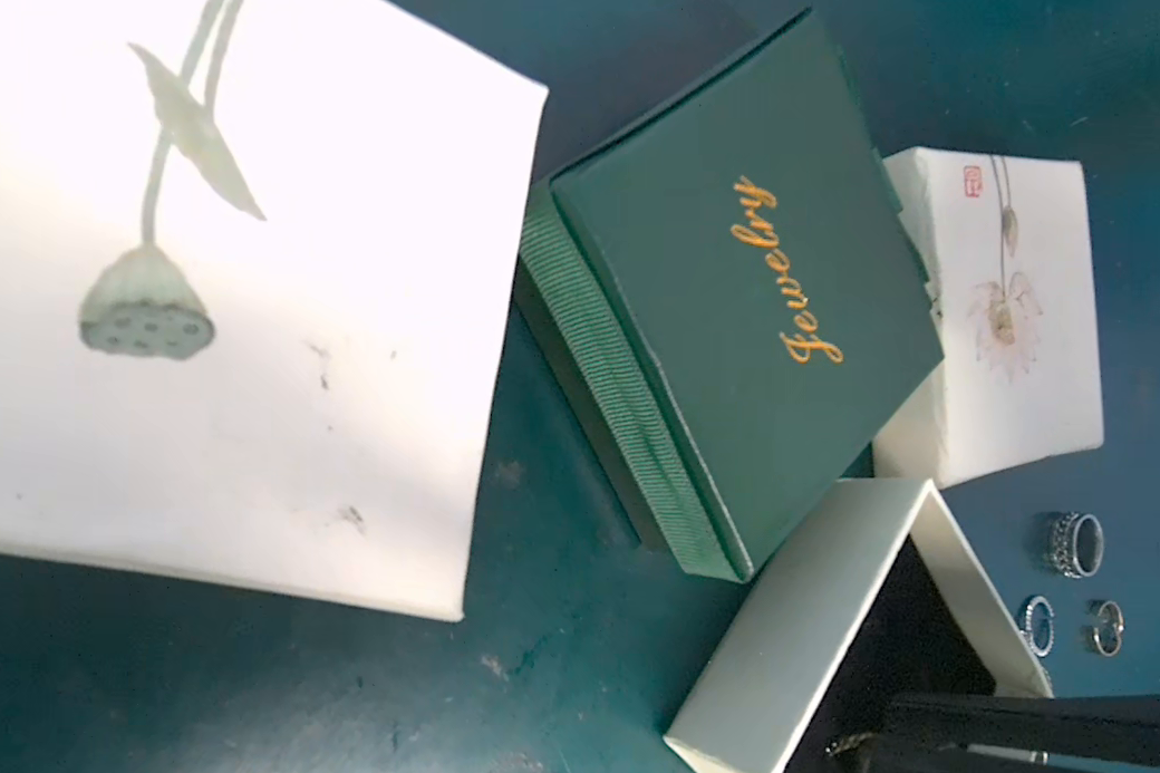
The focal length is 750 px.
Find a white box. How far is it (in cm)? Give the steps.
Pixel: (994, 215)
Endpoints: (987, 473), (1001, 156)
Size in pixels = √((1001 - 987)² + (473 - 156)²) = 317 px
Real size ≈ 8.5 cm
Depth = focal length × real size / size in pixels = 750 × 8.5 / 317 = 20.1 cm
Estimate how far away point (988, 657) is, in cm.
21.4
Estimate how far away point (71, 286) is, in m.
0.095
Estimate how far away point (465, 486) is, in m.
0.120
